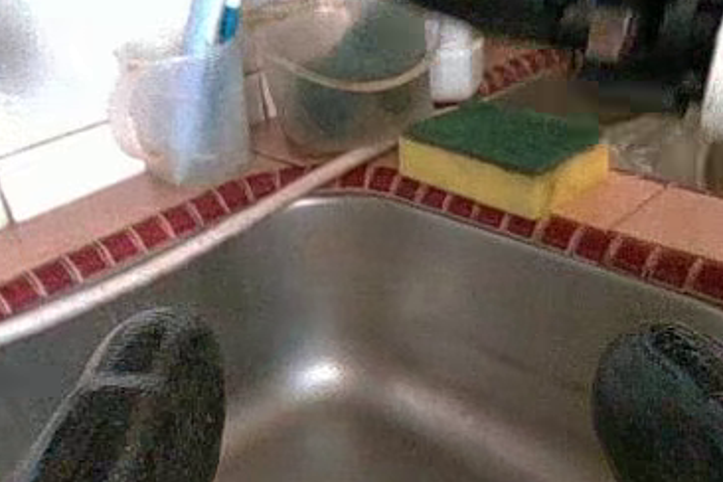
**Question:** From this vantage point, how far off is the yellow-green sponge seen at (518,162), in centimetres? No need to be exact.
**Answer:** about 41 cm

